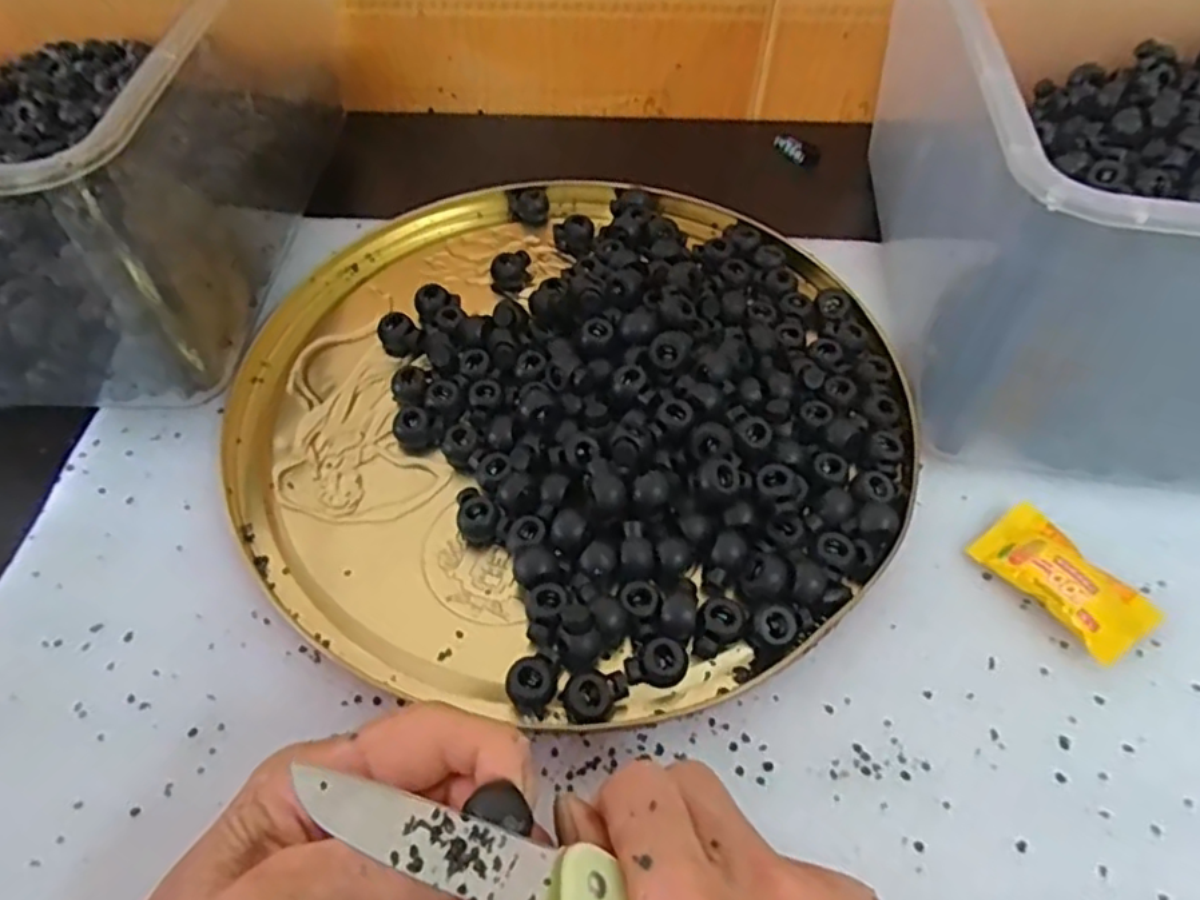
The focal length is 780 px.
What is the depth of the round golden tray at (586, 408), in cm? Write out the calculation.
Edge pixels: (221, 460), (920, 460)
Physical size ≈ 31.2 cm
Size in pixels = 920 - 221 = 699 px
Distance = focal length × physical size / size in pixels = 780 × 31.2 / 699 = 34.8 cm
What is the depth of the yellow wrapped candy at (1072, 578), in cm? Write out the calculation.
Edge pixels: (992, 523), (1138, 643)
Physical size ≈ 7.2 cm
Size in pixels = √((1138 - 992)² + (643 - 523)²) = 189 px
Distance = focal length × physical size / size in pixels = 780 × 7.2 / 189 = 29.7 cm
